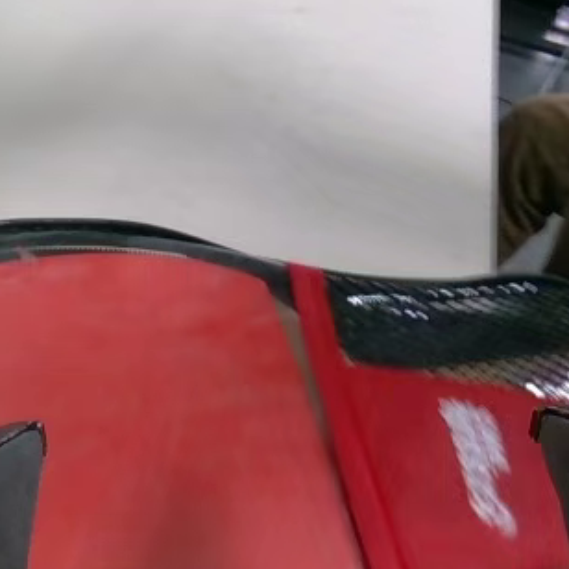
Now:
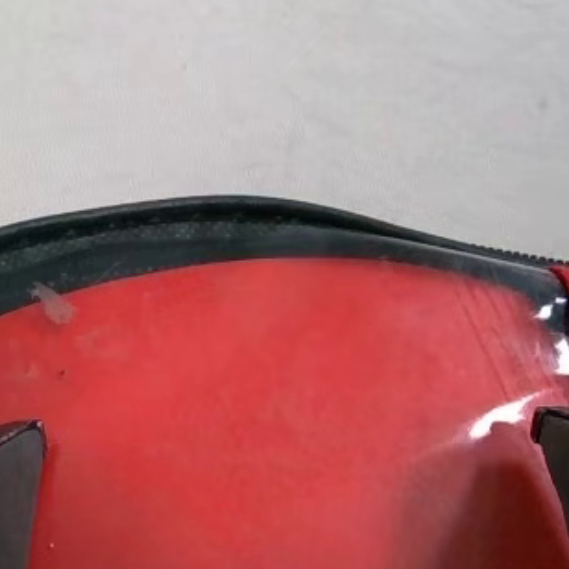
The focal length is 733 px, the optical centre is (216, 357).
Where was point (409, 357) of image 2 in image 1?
[202, 297]
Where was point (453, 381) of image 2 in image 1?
[224, 308]
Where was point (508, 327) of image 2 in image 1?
[255, 285]
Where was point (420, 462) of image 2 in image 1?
[201, 340]
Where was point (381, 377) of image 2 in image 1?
[186, 304]
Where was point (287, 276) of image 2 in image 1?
[141, 255]
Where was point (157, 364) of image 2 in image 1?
[70, 288]
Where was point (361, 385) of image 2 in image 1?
[175, 306]
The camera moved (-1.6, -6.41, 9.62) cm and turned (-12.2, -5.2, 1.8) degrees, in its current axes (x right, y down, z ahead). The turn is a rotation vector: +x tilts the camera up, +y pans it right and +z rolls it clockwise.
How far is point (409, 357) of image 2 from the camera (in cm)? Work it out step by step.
Same point in image 1: (202, 297)
Lens distortion: small
Corrected for the turn = (202, 297) rotated by (12.2, 5.2, -1.8) degrees = (265, 134)
Parallax in y = 134 − 357 = -223 px
Pixels from centre = 134 − 357 = -223 px
Depth = (focal length × move down − pixels from centre × move ahead) ÷ parallax = (733 × (-6.41) − (-223) × 9.62) ÷ (-223) = (-4698.53 − (-2145.26)) ÷ (-223) = -2553.27 ÷ (-223) = 11.4 cm
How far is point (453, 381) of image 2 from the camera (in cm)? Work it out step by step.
Same point in image 1: (224, 308)
Lens distortion: small
Corrected for the turn = (224, 308) rotated by (12.2, 5.2, -1.8) degrees = (288, 144)
Parallax in y = 144 − 381 = -237 px
Pixels from centre = 144 − 357 = -213 px
Depth = (focal length × move down − pixels from centre × move ahead) ÷ parallax = (733 × (-6.41) − (-213) × 9.62) ÷ (-237) = (-4698.53 − (-2049.06)) ÷ (-237) = -2649.47 ÷ (-237) = 11.2 cm
